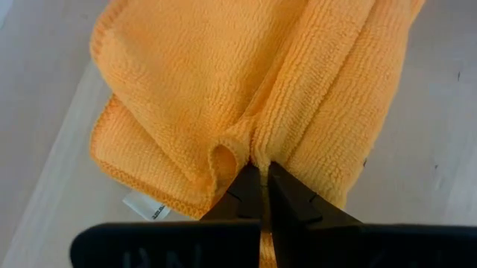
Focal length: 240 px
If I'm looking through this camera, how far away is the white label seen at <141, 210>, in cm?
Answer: 10.9 cm
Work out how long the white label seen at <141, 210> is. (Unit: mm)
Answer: 20 mm
